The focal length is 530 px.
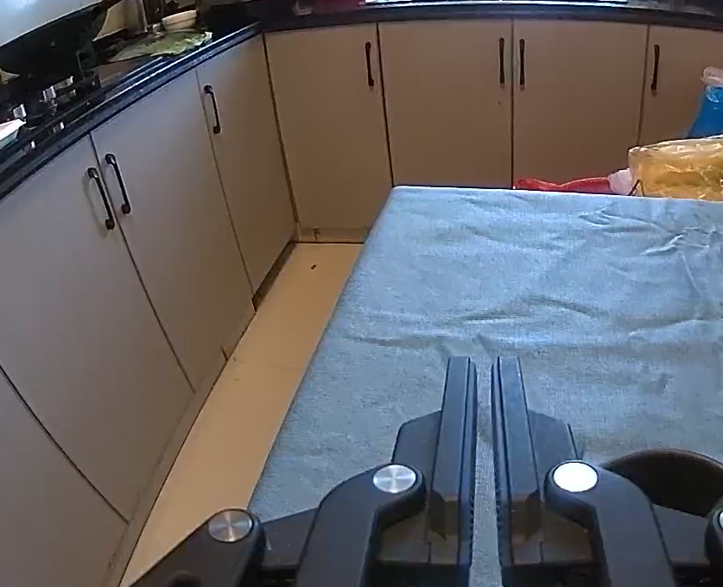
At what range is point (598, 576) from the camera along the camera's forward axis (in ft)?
0.201

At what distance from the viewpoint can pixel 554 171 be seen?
4.730 ft

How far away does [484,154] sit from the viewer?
58.17 inches

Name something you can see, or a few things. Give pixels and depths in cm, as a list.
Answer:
- blue-clothed desk (619, 280): 39.8 cm

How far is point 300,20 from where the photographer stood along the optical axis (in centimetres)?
137.1

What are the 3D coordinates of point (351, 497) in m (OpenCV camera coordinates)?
(-0.003, 0.033, 0.081)

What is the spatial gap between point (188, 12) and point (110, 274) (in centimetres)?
90.8

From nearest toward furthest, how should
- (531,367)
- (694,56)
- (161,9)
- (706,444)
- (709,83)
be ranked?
(706,444) → (531,367) → (709,83) → (694,56) → (161,9)

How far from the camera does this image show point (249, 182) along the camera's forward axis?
4.876 ft

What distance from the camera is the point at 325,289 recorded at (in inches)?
64.59

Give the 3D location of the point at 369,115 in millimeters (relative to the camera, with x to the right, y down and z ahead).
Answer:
(11, -517, 1496)

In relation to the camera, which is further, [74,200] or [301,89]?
[301,89]

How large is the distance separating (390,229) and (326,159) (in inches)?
47.05

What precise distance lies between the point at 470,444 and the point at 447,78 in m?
1.424

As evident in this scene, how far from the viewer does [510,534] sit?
0.073 meters

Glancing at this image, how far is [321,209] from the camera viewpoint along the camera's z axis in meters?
1.768

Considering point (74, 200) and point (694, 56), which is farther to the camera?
point (694, 56)

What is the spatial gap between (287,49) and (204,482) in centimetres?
117.4
